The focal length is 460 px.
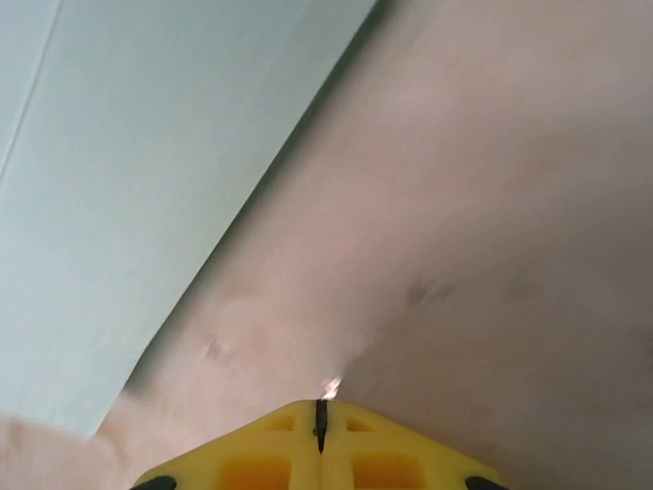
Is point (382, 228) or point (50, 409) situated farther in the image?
point (50, 409)

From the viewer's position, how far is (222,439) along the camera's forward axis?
0.241ft

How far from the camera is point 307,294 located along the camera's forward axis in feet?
0.316

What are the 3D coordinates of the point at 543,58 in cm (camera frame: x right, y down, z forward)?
(3.3, -2.8, 7.0)

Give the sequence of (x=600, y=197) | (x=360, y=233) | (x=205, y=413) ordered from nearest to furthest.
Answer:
(x=600, y=197) → (x=360, y=233) → (x=205, y=413)

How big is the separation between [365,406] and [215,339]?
0.041 meters

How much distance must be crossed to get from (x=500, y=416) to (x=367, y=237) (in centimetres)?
3.9

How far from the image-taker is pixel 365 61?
0.086m

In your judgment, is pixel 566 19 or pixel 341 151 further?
pixel 341 151

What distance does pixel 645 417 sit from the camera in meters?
0.066

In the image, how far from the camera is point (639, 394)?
6.7 cm

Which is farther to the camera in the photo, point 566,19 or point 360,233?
point 360,233

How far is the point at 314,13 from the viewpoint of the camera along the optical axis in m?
0.082

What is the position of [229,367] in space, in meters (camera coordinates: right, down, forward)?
(-0.023, 0.029, 0.110)

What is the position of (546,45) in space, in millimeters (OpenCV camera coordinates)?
(33, -30, 70)

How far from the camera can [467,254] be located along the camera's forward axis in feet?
0.257

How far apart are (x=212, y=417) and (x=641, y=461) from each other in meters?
0.089

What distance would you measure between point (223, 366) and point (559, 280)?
77mm

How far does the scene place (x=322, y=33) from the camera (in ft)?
0.276

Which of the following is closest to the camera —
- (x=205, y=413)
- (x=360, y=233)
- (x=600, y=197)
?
(x=600, y=197)

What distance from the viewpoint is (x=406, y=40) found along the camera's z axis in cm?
8.2

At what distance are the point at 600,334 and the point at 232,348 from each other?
76mm

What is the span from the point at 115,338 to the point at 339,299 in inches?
2.32
